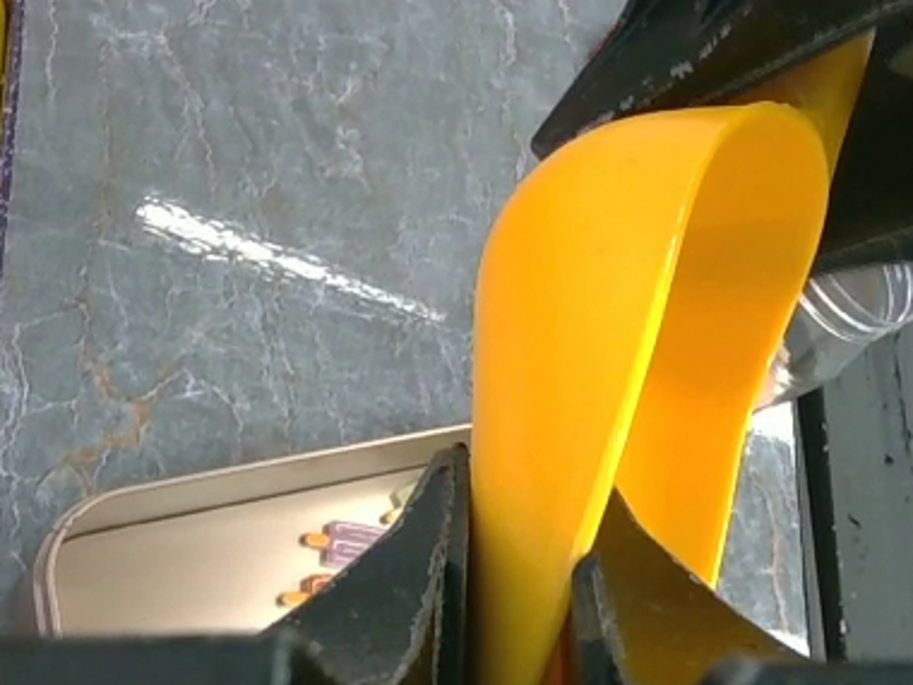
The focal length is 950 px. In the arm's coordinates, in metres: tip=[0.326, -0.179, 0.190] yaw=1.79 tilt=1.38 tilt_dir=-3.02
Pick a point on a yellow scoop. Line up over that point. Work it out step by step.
Yellow scoop: at (642, 328)
Spot straight below the gripper: (248, 650)
Gap right in the picture ≈ -0.009 m (as if seen from straight overhead; perspective puts the point's pixel right of the landing spot)
Gap up in the picture ≈ 0.000 m
Picture right, in the arm's axes = (cos(yaw), sin(yaw)) = (cos(1.79), sin(1.79)) = (-0.217, 0.976)
Picture up, in the arm's axes = (-sin(yaw), cos(yaw)) = (-0.976, -0.217)
Move = gap right × picture right + gap up × picture up = -0.009 × (-0.217, 0.976) + 0.000 × (-0.976, -0.217) = (0.002, -0.009) m
New position = tip + move = (0.326, -0.179) + (0.002, -0.009) = (0.328, -0.188) m
Length of the move = √(0.002² + (-0.009)²) = 0.009 m
Lined up before moving (within 0.02 m)? 0.009 < 0.02, so yes
